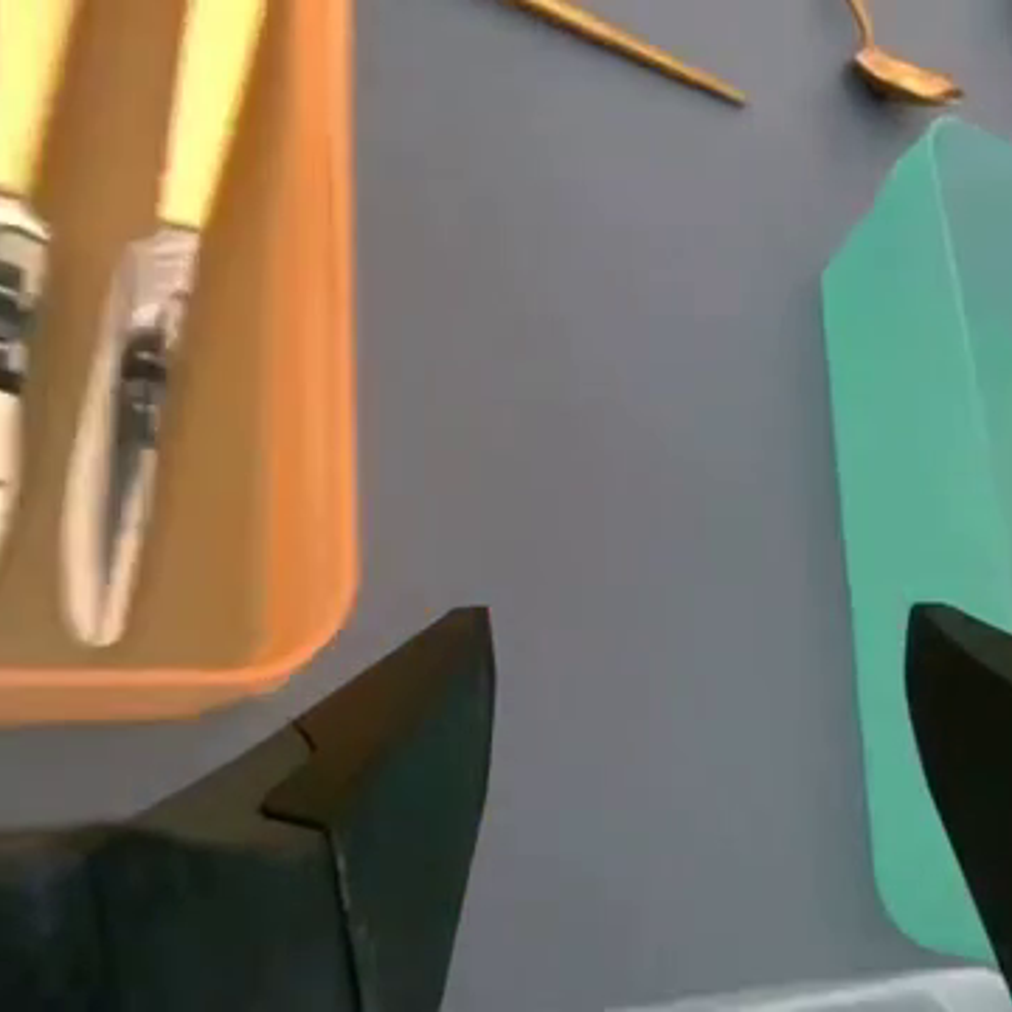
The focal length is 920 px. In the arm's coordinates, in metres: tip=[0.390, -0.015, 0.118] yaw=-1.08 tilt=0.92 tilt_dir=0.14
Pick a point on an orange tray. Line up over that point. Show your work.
Orange tray: at (245, 594)
Spot straight below the gripper: (430, 817)
Error right in the image ≈ -0.048 m
Error up in the image ≈ 0.045 m
Image right, in the arm's axes = (cos(yaw), sin(yaw)) = (cos(-1.08), sin(-1.08)) = (0.471, -0.882)
Image up, in the arm's axes = (-sin(yaw), cos(yaw)) = (0.882, 0.471)
Move = error right × image right + error up × image up = -0.048 × (0.471, -0.882) + 0.045 × (0.882, 0.471) = (0.017, 0.064) m
Goal = tip + move = (0.390, -0.015) + (0.017, 0.064) = (0.407, 0.049) m
Distance to move = √(0.017² + 0.064²) = 0.066 m
Lined up before moving (within 0.02 m)? 0.066 ≥ 0.02, so no
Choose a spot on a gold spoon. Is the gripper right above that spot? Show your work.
Gold spoon: at (895, 74)
Spot straight below the gripper: (430, 817)
Error right in the image ≈ 0.171 m
Error up in the image ≈ 0.320 m
Image right, in the arm's axes = (cos(yaw), sin(yaw)) = (cos(-1.08), sin(-1.08)) = (0.471, -0.882)
Image up, in the arm's axes = (-sin(yaw), cos(yaw)) = (0.882, 0.471)
Move = error right × image right + error up × image up = 0.171 × (0.471, -0.882) + 0.320 × (0.882, 0.471) = (0.363, 0.000) m
Goal = tip + move = (0.390, -0.015) + (0.363, 0.000) = (0.753, -0.015) m
Distance to move = √(0.363² + 0.000²) = 0.363 m
Lined up (within 0.02 m)? 0.363 ≥ 0.02, so no
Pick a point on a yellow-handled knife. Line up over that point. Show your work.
Yellow-handled knife: at (144, 313)
Spot straight below the gripper: (430, 817)
Error right in the image ≈ -0.083 m
Error up in the image ≈ 0.108 m
Image right, in the arm's axes = (cos(yaw), sin(yaw)) = (cos(-1.08), sin(-1.08)) = (0.471, -0.882)
Image up, in the arm's axes = (-sin(yaw), cos(yaw)) = (0.882, 0.471)
Move = error right × image right + error up × image up = -0.083 × (0.471, -0.882) + 0.108 × (0.882, 0.471) = (0.056, 0.124) m
Goal = tip + move = (0.390, -0.015) + (0.056, 0.124) = (0.446, 0.109) m
Distance to move = √(0.056² + 0.124²) = 0.136 m
Lined up before moving (within 0.02 m)? 0.136 ≥ 0.02, so no
